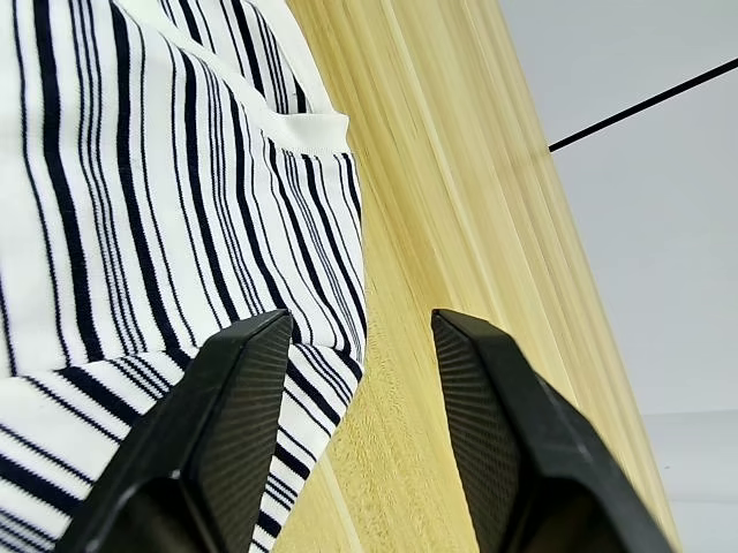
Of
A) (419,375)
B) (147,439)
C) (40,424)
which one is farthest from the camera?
(419,375)

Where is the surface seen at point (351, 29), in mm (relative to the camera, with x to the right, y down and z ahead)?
(-12, -179, 238)

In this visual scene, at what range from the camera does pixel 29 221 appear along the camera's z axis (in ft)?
0.28

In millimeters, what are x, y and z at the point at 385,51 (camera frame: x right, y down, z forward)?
(13, -184, 266)

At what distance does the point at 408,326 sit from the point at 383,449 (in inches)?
2.69

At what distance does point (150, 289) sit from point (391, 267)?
0.13m

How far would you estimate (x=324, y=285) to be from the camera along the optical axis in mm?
160

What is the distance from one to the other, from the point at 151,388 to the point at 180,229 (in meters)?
0.05

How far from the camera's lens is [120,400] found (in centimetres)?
9.0

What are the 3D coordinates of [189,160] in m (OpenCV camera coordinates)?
(-0.063, -0.047, 0.125)

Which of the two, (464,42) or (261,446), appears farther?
(464,42)

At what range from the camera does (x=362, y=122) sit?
221mm

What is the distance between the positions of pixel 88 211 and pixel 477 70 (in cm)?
47.6

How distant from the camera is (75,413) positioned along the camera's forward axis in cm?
8.2

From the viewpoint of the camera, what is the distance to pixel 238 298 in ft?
0.41

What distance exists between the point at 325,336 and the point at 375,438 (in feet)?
0.17

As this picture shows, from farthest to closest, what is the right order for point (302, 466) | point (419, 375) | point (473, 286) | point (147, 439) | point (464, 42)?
point (464, 42) → point (473, 286) → point (419, 375) → point (302, 466) → point (147, 439)

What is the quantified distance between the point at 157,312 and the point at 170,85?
0.266 ft

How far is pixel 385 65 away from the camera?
0.855 ft

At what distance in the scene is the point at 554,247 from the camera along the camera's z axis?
526 millimetres

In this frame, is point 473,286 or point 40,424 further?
point 473,286

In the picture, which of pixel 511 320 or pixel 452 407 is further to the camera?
pixel 511 320

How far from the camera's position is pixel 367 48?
0.812 feet
